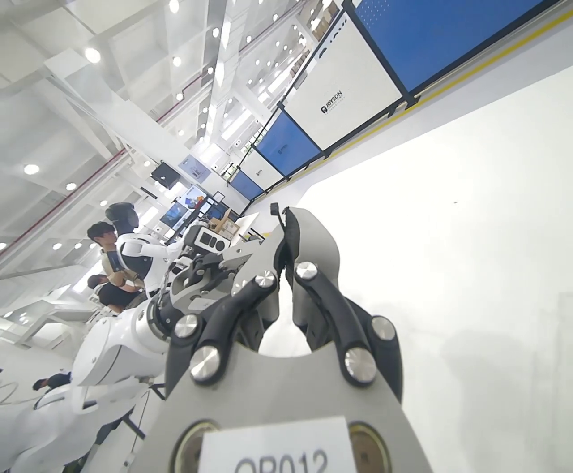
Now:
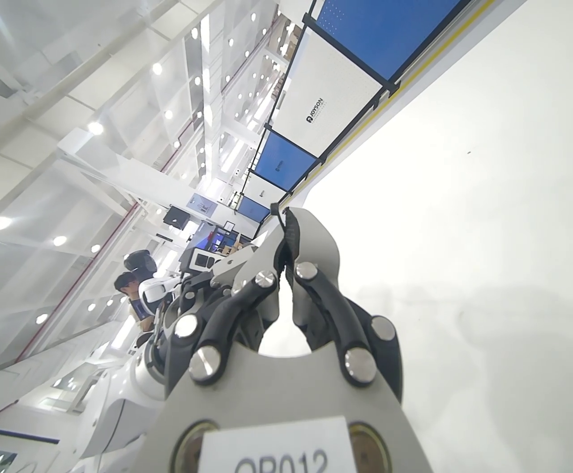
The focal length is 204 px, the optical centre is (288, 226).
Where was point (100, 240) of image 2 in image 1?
[77, 179]
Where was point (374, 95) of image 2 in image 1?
[392, 102]
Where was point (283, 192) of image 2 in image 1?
[280, 176]
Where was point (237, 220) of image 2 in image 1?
[227, 193]
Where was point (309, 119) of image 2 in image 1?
[323, 109]
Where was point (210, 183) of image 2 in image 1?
[207, 147]
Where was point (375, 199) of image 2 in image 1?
[373, 218]
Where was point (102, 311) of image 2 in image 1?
[68, 253]
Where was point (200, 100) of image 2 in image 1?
[214, 55]
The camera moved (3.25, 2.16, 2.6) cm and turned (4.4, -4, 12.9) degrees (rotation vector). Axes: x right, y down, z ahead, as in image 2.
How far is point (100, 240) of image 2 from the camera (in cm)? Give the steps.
In image 1: (77, 179)
Lens distortion: too large to triangulate
Depth by eye ≈ 591.2 cm
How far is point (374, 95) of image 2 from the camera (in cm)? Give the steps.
In image 1: (392, 102)
Lens distortion: small
Corrected for the turn = (392, 102) rotated by (-4.4, 4, -12.9) degrees = (376, 98)
Parallax in y = 98 − 95 = 3 px, too small to triangulate
Depth by eye ≈ 221.8 cm
